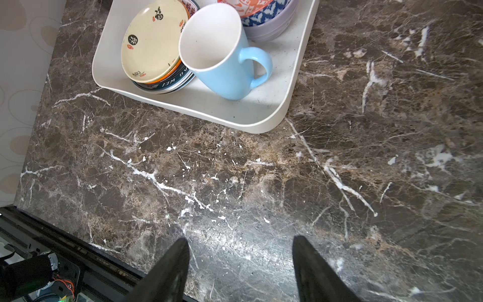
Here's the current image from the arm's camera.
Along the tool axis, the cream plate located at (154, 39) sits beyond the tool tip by 31.6 cm.
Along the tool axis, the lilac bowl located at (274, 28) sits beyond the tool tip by 21.8 cm.
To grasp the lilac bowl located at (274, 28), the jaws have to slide right.
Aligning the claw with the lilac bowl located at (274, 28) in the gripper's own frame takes 4.9 cm right and 12.2 cm up.
